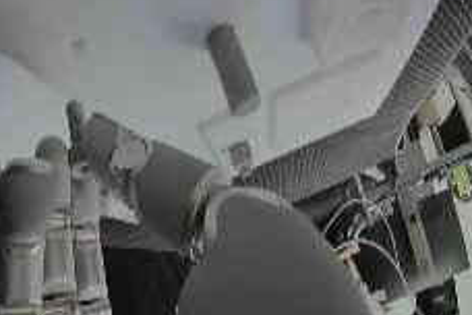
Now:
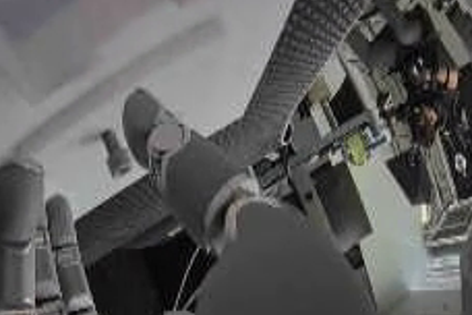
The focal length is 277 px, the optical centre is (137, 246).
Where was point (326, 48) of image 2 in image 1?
[434, 73]
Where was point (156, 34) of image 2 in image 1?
[353, 52]
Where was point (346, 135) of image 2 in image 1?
[452, 164]
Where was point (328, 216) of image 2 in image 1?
[429, 244]
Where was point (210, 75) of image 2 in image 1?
[366, 80]
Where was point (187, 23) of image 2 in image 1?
[366, 49]
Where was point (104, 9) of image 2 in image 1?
[342, 37]
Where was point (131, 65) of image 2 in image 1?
[338, 65]
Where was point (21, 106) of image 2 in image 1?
[291, 70]
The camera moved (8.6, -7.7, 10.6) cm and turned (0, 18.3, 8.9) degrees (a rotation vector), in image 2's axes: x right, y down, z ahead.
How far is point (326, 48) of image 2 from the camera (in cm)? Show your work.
Same point in image 1: (434, 73)
Lens distortion: too large to triangulate
Depth: about 20.5 cm
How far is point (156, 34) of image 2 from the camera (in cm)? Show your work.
Same point in image 1: (353, 52)
Lens distortion: too large to triangulate
Depth: about 10.1 cm
